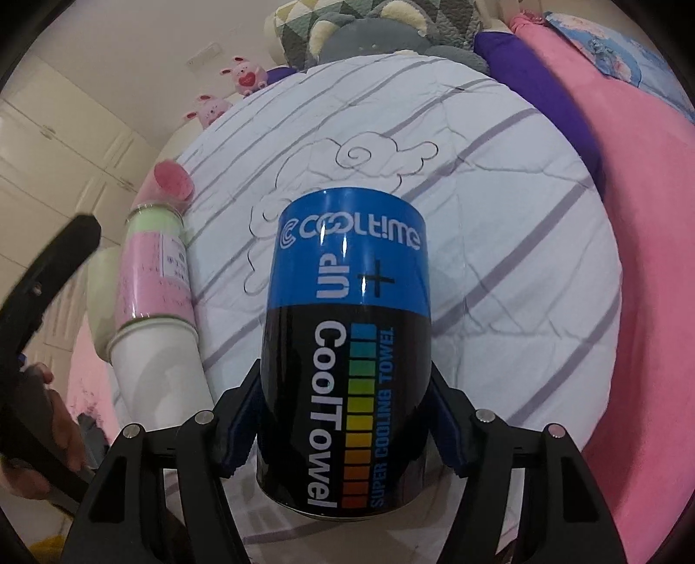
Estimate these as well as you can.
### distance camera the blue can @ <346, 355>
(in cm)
7.2 centimeters

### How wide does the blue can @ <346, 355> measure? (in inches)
2.2 inches

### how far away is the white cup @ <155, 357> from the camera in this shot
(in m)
0.124 meters

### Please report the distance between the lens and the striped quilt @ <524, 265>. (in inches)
4.2 inches

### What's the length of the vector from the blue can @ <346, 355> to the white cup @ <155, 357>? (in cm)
12.1 centimeters

